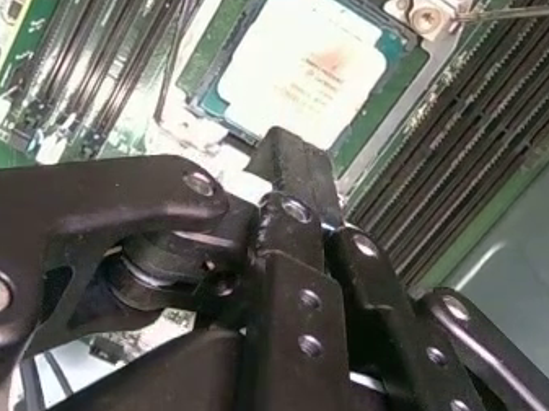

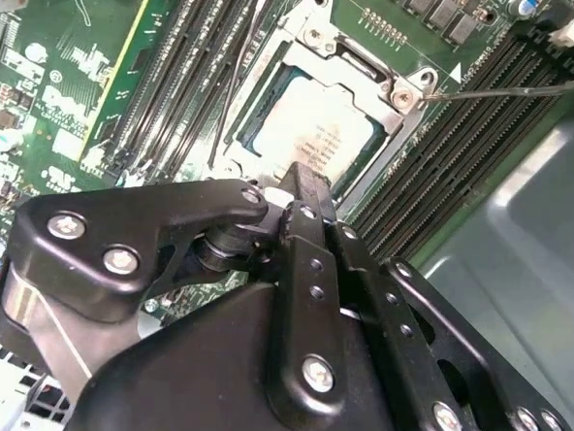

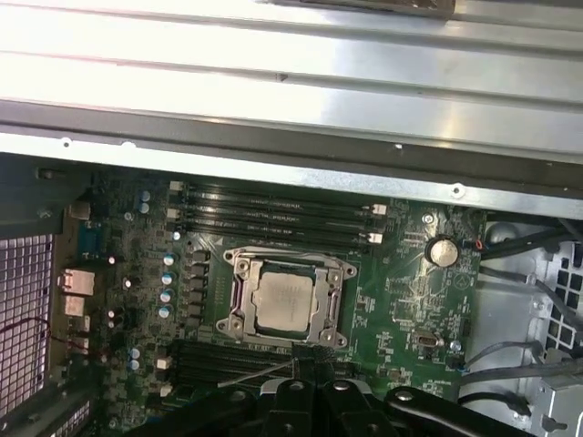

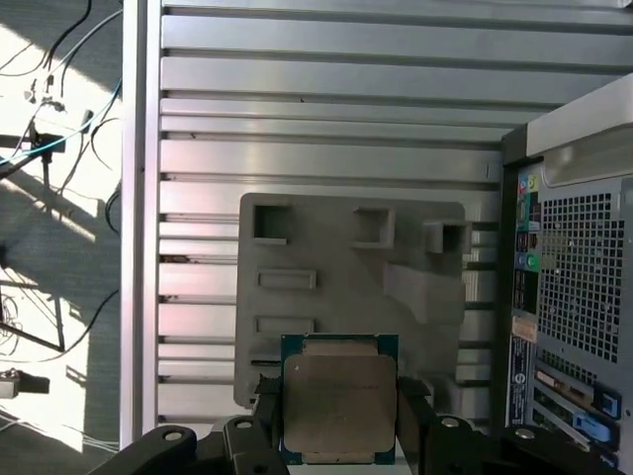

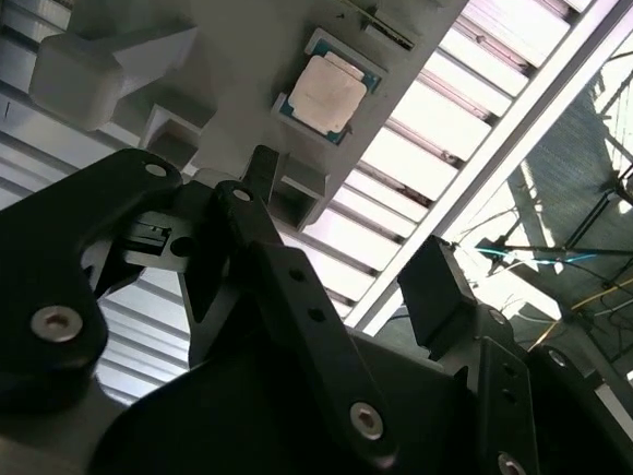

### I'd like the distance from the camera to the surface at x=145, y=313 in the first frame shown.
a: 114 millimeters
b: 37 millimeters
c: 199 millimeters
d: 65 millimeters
a

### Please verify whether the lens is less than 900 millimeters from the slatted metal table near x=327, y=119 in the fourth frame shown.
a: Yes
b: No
a

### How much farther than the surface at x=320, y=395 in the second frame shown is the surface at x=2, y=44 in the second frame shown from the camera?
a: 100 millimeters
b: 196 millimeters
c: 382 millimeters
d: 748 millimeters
a

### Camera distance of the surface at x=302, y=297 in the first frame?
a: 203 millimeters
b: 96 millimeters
b

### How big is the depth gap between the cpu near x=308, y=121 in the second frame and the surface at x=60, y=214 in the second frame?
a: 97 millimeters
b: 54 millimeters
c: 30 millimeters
a

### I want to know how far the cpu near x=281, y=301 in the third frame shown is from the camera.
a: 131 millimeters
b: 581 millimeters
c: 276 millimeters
c

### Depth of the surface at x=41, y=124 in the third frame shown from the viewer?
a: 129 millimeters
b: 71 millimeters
a

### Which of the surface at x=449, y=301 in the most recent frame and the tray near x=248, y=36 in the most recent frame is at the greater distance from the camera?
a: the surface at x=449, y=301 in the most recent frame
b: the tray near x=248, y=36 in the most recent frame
b

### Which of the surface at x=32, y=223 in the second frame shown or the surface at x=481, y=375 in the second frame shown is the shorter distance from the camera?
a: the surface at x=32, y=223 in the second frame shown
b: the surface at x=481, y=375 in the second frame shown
a

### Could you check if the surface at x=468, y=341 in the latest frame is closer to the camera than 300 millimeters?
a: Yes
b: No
a

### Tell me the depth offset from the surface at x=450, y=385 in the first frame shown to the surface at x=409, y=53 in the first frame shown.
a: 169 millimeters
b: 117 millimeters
b

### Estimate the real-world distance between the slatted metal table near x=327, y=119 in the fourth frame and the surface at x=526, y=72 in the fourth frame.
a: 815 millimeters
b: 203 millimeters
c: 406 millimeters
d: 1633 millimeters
b

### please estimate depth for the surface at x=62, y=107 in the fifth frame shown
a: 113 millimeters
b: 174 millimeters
b

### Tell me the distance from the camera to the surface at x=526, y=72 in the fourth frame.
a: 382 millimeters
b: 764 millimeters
a

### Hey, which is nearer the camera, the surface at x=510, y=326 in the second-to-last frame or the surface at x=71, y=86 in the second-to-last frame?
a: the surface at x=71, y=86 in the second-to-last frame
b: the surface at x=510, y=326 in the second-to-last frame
b

